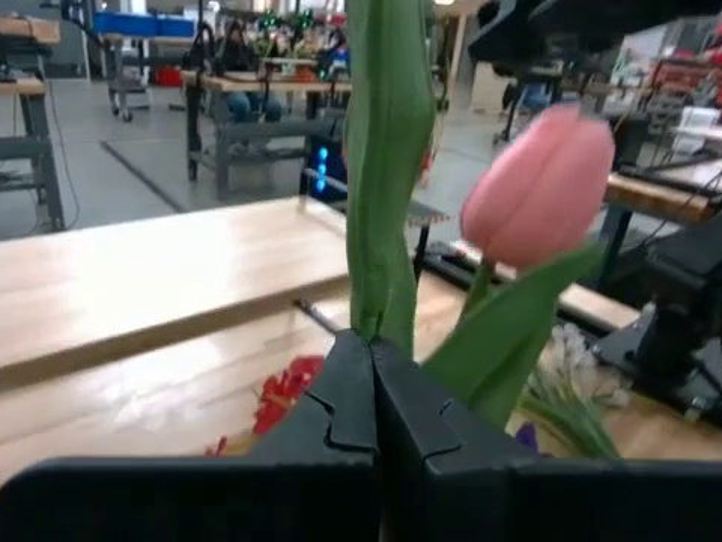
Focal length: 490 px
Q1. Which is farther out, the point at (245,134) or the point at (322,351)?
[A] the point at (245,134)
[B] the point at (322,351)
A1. A

